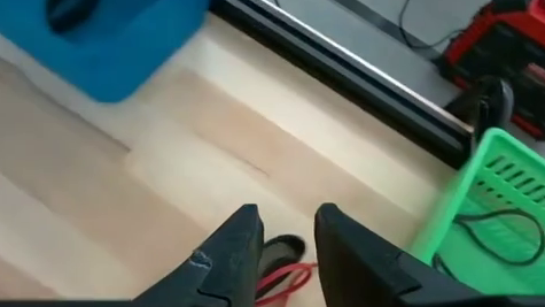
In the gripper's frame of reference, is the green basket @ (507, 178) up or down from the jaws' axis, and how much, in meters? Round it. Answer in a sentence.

The gripper's vertical error to the green basket @ (507, 178), expressed in its own frame, is 0.04 meters down.

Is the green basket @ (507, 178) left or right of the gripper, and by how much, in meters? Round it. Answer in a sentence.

Compared with the fingertips, the green basket @ (507, 178) sits off to the side by 0.15 meters right.

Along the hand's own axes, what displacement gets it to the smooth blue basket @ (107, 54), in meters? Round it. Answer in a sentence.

The hand-frame displacement from the fingertips to the smooth blue basket @ (107, 54) is 0.09 meters left, 0.04 meters up and 0.10 meters forward.

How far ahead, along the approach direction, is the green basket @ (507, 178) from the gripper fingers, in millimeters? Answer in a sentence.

To be level with the green basket @ (507, 178), the gripper must still advance 120 millimeters.

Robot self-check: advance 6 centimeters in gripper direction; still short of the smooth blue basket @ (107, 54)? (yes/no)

yes

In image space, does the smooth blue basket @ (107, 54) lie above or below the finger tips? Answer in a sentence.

The smooth blue basket @ (107, 54) appears above the finger tips in the image.

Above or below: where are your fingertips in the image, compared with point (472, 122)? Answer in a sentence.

The fingertips appear below point (472, 122) in the image.

